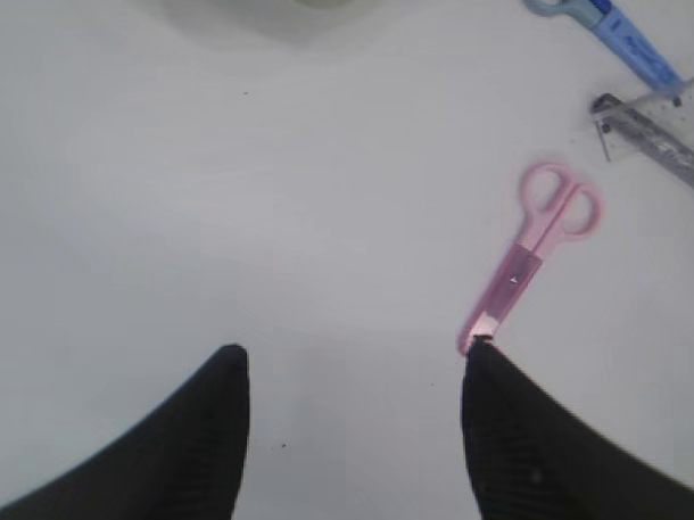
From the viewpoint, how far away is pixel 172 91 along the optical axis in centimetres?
28.8

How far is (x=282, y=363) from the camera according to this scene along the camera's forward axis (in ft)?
0.986

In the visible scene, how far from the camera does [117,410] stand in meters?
0.287

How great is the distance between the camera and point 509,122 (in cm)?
32.0

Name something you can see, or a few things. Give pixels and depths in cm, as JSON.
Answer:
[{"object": "ruler", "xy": [654, 123], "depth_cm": 32.5}, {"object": "blue scissors", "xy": [609, 21], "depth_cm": 32.2}, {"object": "pink scissors", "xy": [529, 255], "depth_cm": 32.0}]

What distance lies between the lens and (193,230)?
29.2cm

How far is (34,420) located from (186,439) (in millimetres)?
242

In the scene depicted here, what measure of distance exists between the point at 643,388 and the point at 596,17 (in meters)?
0.219

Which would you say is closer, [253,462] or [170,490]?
[170,490]

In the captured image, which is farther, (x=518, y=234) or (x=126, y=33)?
(x=518, y=234)

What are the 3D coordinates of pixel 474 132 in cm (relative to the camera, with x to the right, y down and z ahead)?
(7.3, -7.3, 31.7)

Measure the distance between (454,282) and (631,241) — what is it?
11.2 centimetres

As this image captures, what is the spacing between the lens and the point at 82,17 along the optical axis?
280 mm

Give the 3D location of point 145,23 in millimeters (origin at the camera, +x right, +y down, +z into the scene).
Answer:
(-104, -122, 286)

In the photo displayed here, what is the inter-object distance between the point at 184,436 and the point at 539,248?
0.904ft

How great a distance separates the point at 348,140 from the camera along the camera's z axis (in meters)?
0.305

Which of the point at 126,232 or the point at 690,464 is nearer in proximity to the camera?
the point at 126,232

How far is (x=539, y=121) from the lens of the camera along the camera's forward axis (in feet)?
1.061
